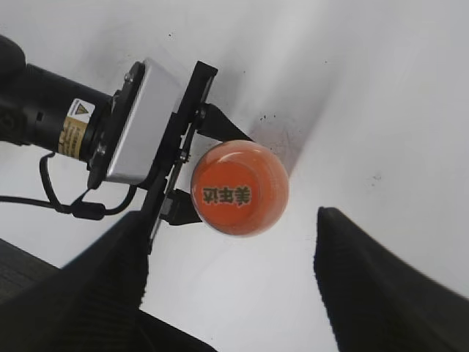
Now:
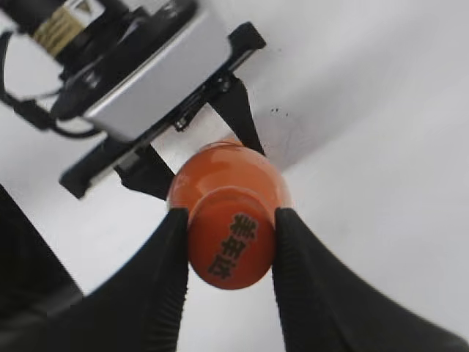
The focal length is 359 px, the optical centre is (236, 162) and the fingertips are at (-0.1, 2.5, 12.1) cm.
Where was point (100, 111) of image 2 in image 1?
[114, 167]
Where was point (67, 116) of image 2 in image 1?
[97, 183]
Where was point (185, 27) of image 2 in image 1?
[141, 84]
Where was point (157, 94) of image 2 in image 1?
[145, 136]
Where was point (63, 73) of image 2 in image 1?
[87, 165]
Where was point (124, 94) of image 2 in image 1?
[123, 147]
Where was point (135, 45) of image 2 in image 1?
[118, 112]
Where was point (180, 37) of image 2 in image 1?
[140, 92]
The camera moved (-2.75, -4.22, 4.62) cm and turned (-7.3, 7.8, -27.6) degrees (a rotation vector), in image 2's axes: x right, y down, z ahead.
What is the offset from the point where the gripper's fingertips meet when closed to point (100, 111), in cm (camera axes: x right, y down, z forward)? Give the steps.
In image 1: (114, 167)
Lens distortion: small
With the camera's turn undone = (114, 167) rotated by (7.3, -7.8, 27.6) degrees = (80, 48)
Parallax in y = 48 - 111 = -63 px
Pixels from centre = 48 - 162 = -114 px
Depth = (focal length · move down - pixels from centre · move ahead) / parallax = (359 · (-4.22) - (-114) · 4.62) / (-63) = (-1514.98 - (-526.68)) / (-63) = -988.3 / (-63) = 15.7 cm
Right of the camera = (x - centre x) · depth / focal length = (100 - 236) · 15.7 / 359 = -5.9 cm
Down from the camera = (y - centre y) · depth / focal length = (111 - 162) · 15.7 / 359 = -2.2 cm
From the fingertips = (right, down, depth) - fingertips = (-5.9, -2.2, 15.7) - (-0.1, 2.5, 12.1) = (-5.8, -4.7, 3.6) cm
Between the fingers? no
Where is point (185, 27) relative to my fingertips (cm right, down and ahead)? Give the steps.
In image 1: (141, 84)
Lens distortion: small
With the camera's turn undone = (141, 84) rotated by (7.3, -7.8, 27.6) degrees = (146, -19)
Parallax in y = -19 - 27 = -46 px
Pixels from centre = -19 - 162 = -181 px
Depth = (focal length · move down - pixels from centre · move ahead) / parallax = (359 · (-4.22) - (-181) · 4.62) / (-46) = (-1514.98 - (-836.22)) / (-46) = -678.76 / (-46) = 14.8 cm
Right of the camera = (x - centre x) · depth / focal length = (185 - 236) · 14.8 / 359 = -2.1 cm
Down from the camera = (y - centre y) · depth / focal length = (27 - 162) · 14.8 / 359 = -5.6 cm
From the fingertips = (right, down, depth) - fingertips = (-2.1, -5.6, 14.8) - (-0.1, 2.5, 12.1) = (-2.0, -8.1, 2.7) cm
Between the fingers? no
